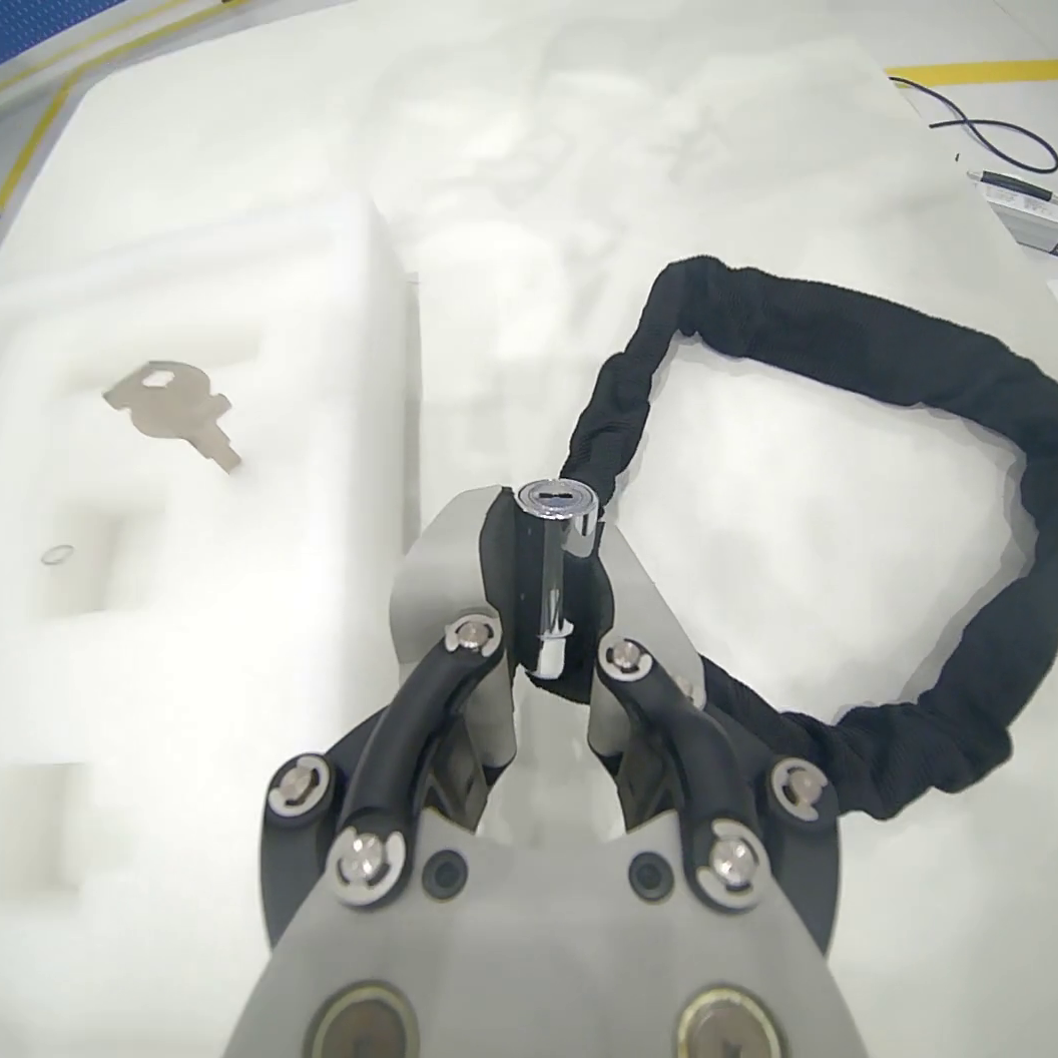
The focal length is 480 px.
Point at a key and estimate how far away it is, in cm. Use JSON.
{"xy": [174, 411], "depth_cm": 13.6}
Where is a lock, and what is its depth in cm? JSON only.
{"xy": [547, 591], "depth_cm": 10.6}
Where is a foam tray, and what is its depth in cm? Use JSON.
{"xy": [273, 660], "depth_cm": 13.8}
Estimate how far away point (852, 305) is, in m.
0.181
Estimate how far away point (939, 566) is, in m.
0.163
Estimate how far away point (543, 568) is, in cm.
10.4
